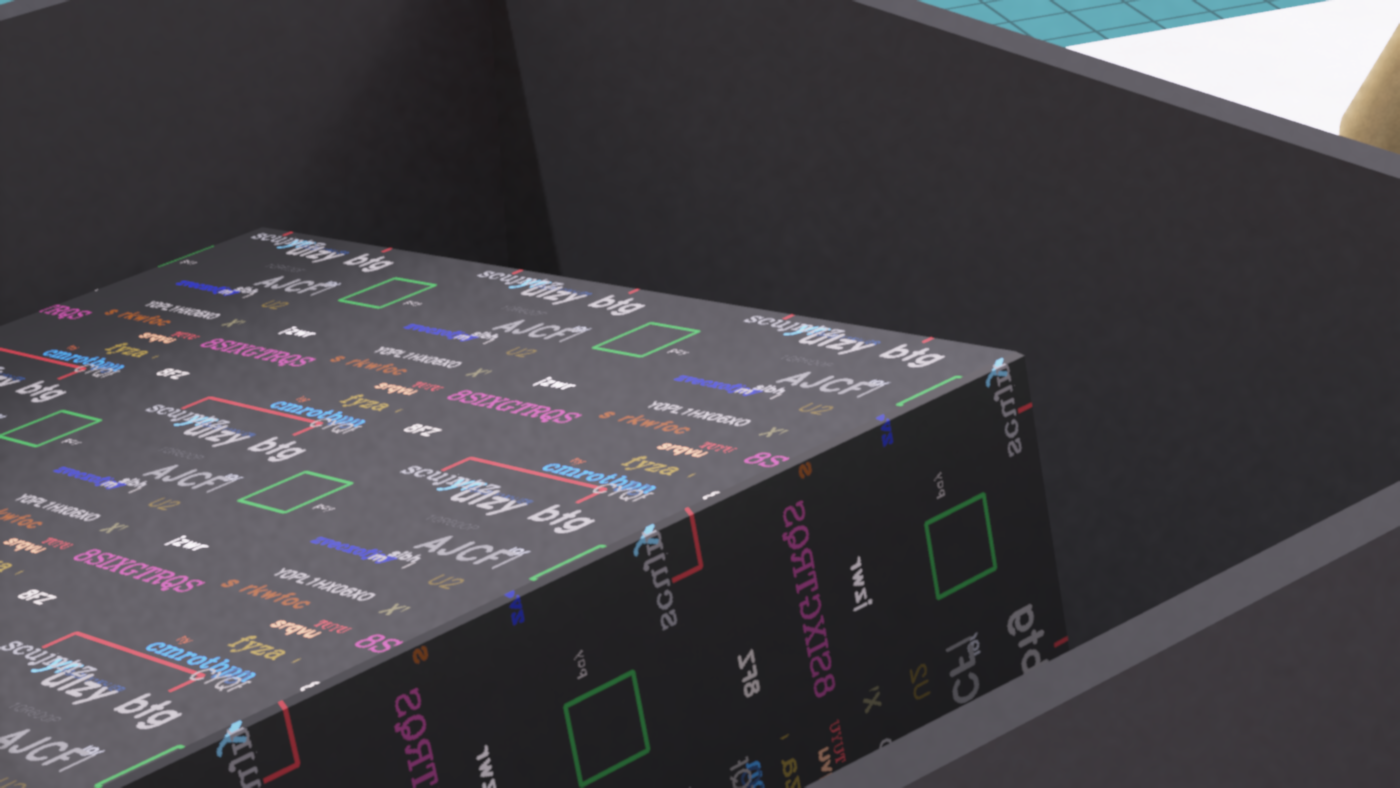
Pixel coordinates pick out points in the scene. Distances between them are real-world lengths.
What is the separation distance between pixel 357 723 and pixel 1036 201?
20.5 cm

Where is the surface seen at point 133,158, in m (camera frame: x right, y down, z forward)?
(-0.104, -0.043, 0.658)

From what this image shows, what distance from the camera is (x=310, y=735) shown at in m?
0.433

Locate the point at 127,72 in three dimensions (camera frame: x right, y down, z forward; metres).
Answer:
(-0.104, -0.058, 0.651)

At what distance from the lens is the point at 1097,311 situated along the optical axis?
59.9 centimetres

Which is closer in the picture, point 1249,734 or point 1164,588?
point 1249,734

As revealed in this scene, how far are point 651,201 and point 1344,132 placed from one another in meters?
0.135

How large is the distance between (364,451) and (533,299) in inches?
2.60

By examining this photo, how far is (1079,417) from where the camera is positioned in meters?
0.611

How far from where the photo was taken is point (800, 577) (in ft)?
1.586

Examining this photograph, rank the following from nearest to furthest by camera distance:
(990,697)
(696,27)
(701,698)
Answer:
(990,697) → (701,698) → (696,27)

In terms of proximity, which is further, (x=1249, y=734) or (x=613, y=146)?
(x=613, y=146)

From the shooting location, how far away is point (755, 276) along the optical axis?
26.25 inches

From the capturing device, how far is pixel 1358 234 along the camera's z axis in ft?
1.802

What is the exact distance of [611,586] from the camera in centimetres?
46.1

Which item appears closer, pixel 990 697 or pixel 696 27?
pixel 990 697

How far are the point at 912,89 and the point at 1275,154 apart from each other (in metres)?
0.081

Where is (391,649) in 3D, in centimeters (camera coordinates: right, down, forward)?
(-3.8, 3.1, 44.0)

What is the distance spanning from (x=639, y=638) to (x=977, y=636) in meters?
0.063

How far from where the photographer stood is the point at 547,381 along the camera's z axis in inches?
20.90

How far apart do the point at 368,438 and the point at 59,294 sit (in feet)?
0.507

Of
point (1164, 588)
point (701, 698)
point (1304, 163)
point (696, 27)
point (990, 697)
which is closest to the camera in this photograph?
point (990, 697)

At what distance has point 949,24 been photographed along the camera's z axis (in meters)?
0.608
